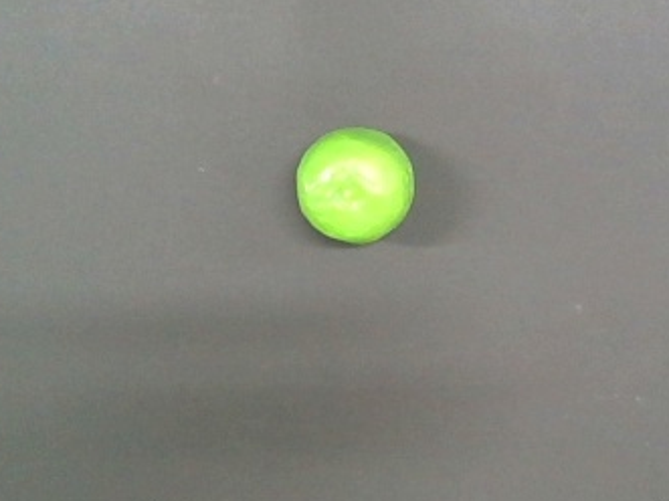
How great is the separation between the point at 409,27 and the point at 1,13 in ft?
0.932

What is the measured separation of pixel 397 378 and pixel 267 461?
123 millimetres

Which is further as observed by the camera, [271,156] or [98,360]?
[98,360]

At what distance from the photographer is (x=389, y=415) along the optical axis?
1.972 ft

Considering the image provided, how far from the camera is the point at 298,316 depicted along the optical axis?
1.955 ft

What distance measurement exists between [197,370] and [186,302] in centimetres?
5.4

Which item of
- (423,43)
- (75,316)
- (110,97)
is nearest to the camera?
(423,43)

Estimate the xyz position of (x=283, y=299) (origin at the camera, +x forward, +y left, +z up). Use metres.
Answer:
(0.595, 0.035, -0.037)

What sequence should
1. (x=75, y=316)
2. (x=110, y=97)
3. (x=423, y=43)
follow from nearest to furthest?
(x=423, y=43) → (x=110, y=97) → (x=75, y=316)

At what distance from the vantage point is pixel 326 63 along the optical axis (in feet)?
1.819

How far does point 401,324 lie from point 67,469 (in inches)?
11.46

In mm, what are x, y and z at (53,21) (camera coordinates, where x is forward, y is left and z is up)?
(580, 192, 159)

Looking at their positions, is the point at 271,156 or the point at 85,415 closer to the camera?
the point at 271,156

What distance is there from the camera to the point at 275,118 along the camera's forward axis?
0.568 m

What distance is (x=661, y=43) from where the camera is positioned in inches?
20.23

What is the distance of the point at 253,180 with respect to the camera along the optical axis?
0.580 meters

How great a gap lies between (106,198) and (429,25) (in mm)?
265

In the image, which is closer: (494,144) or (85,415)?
(494,144)

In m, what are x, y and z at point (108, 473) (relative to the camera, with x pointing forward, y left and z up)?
(0.647, 0.175, -0.176)

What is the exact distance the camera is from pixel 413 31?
540 millimetres

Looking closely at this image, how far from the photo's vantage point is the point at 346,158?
1.638 ft

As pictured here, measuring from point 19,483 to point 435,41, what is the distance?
1.553 feet

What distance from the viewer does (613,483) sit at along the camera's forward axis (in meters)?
0.584
